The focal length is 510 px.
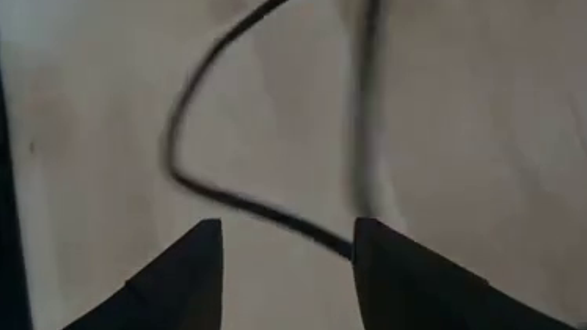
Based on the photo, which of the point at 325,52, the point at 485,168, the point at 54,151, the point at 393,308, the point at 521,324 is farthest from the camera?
the point at 54,151

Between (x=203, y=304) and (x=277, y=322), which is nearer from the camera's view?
(x=203, y=304)

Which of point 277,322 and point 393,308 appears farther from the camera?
point 277,322

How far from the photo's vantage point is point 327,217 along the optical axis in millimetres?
218

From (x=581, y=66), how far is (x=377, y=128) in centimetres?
7.2

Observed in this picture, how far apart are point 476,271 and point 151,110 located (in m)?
0.17

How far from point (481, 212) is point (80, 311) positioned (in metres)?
0.22

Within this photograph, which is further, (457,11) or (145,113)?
(145,113)

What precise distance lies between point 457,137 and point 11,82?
0.957 feet

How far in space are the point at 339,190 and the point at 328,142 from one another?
0.069ft

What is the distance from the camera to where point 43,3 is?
0.32m

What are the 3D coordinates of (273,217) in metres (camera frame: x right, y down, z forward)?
(-0.009, 0.023, 0.230)

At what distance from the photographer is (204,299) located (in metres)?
0.08

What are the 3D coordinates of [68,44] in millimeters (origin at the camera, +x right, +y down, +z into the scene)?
(-141, -75, 305)

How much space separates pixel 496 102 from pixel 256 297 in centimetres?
12.8

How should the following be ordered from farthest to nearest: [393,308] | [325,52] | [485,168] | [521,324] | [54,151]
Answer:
[54,151] > [325,52] > [485,168] > [393,308] > [521,324]

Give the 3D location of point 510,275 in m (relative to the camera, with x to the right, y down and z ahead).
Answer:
(0.075, 0.038, 0.185)

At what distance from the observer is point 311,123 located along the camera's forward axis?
0.22m

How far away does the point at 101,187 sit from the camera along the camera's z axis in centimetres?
28.3

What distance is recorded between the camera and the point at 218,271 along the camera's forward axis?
0.09 meters

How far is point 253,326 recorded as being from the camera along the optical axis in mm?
231

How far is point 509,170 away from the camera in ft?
0.61

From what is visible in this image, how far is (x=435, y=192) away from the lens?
0.651 ft
